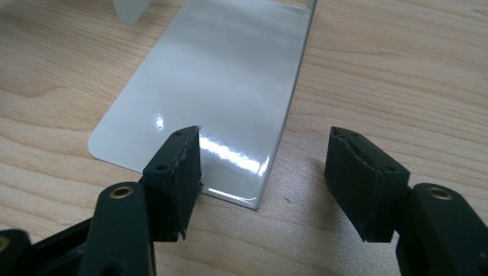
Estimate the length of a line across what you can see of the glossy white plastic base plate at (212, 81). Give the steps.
True span ≈ 8.5 cm
Edges: (144, 61), (288, 106)
Apparent span = √((288 - 144)² + (106 - 61)²) = 151 px
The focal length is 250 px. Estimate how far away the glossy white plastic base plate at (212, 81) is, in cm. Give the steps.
Depth = focal length × true span / apparent span = 250 × 8.5 / 151 = 14.1 cm
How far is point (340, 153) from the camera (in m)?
0.085
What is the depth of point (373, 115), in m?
0.124
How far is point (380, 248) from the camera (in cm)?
9.4
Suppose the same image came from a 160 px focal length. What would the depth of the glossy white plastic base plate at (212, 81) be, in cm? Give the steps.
Depth = focal length × true span / apparent span = 160 × 8.5 / 151 = 9.0 cm
